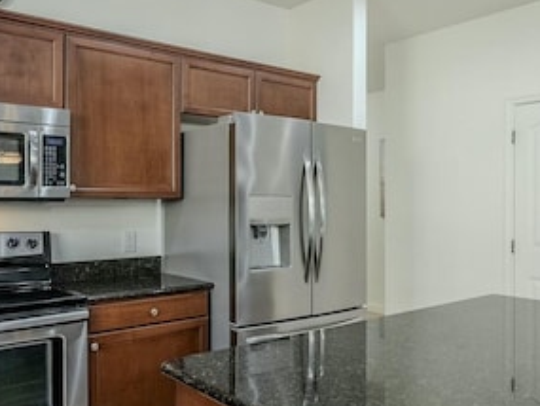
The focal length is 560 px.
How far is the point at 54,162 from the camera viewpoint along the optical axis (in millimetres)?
2714

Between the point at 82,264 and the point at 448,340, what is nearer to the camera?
the point at 448,340

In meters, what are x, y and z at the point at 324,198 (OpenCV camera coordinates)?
(0.32, -0.03, 3.16)

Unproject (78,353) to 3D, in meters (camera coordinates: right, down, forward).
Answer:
(-0.81, 0.65, 2.50)

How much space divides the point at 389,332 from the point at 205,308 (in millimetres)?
1326

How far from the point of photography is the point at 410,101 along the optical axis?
180 inches

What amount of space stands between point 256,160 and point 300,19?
1549mm

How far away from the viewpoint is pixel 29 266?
2.85 meters

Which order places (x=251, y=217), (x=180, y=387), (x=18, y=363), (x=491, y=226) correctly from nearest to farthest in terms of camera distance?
(x=180, y=387), (x=18, y=363), (x=251, y=217), (x=491, y=226)

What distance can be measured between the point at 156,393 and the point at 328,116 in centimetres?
198

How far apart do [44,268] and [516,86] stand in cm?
317

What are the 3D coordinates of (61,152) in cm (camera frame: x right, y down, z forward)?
(-96, -23, 273)

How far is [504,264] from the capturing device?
3805 millimetres

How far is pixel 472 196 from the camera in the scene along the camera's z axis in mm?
4038

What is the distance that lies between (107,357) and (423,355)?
5.22ft

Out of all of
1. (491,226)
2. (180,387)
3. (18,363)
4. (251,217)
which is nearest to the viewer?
(180,387)

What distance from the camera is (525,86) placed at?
3719mm

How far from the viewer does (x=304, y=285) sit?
10.1 ft

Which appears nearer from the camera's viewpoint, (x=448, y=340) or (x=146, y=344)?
(x=448, y=340)

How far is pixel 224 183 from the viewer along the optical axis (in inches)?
114

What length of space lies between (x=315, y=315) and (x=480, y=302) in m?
1.04

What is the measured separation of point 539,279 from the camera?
143 inches

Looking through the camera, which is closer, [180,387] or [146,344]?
[180,387]
